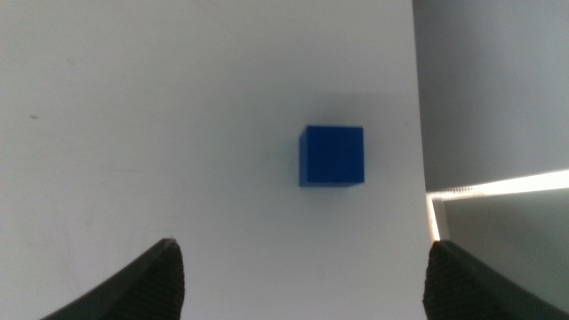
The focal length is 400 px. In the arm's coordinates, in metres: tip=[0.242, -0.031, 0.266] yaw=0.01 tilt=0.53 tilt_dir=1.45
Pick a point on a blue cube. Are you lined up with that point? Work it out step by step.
Blue cube: pixel (331, 155)
Spot straight below the gripper: (270, 242)
Offset right in the image ~ 0.047 m
Offset up in the image ~ 0.073 m
Image right, in the arm's axes = (cos(yaw), sin(yaw)) = (cos(0.01), sin(0.01)) = (1.000, 0.010)
Image up, in the arm's axes = (-sin(yaw), cos(yaw)) = (-0.010, 1.000)
Move = offset right * image right + offset up * image up = 0.047 * (1.000, 0.010) + 0.073 * (-0.010, 1.000) = (0.046, 0.073) m
Target = tip + move = (0.242, -0.031) + (0.046, 0.073) = (0.288, 0.042) m
Length of the move = sqrt(0.046**2 + 0.073**2) = 0.086 m
Lined up (within 0.02 m)? 0.086 >= 0.02, so no
